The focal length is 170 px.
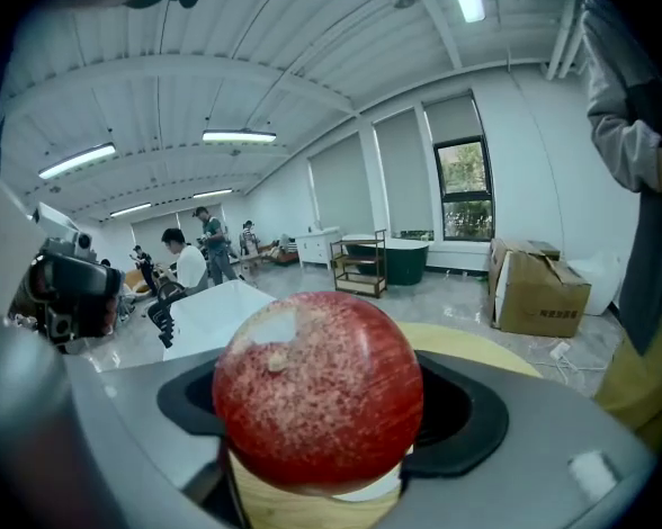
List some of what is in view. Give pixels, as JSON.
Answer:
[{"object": "apple", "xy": [318, 392]}]

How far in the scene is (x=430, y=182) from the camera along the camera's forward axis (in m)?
2.194

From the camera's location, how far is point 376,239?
74.96 inches

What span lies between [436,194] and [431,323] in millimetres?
1893

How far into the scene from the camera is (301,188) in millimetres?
3919

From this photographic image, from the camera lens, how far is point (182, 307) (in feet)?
3.927

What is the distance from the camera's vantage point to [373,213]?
2888 mm

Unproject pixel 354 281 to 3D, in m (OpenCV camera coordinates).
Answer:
(0.313, 0.235, 2.274)

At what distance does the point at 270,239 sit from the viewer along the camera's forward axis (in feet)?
18.143

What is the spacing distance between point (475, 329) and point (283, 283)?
2.988 m

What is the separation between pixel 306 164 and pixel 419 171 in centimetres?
246.9

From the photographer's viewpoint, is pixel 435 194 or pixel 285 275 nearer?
pixel 435 194

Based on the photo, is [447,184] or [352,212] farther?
[352,212]

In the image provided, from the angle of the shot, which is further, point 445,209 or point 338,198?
point 338,198

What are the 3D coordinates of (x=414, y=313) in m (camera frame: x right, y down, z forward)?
(0.836, 0.484, 1.561)

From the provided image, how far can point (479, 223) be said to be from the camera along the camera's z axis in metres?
1.965

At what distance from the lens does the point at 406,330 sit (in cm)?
38.1

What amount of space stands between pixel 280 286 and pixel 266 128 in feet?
9.680
